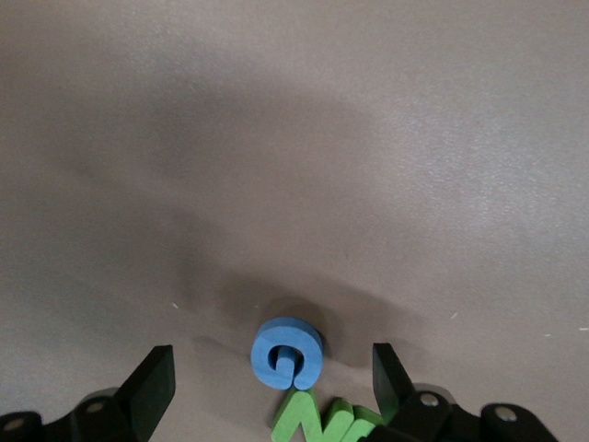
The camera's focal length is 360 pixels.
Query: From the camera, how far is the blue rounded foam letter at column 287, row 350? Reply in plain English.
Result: The blue rounded foam letter at column 287, row 350 appears at a camera distance of 16 cm.
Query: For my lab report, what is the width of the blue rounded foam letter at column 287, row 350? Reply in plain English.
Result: From the image, the width of the blue rounded foam letter at column 287, row 350 is estimated at 3 cm.
